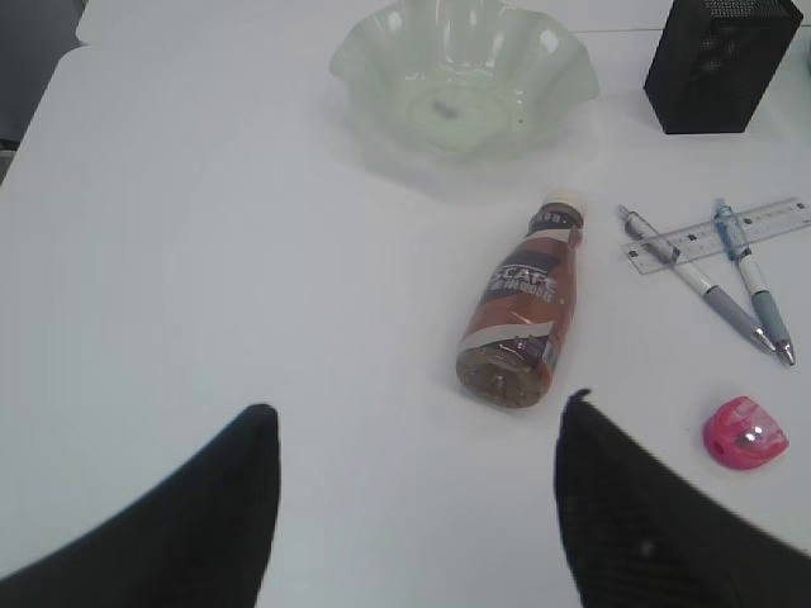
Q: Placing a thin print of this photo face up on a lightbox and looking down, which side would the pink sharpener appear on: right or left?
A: right
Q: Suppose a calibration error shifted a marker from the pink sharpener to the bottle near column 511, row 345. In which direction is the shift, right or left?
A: left
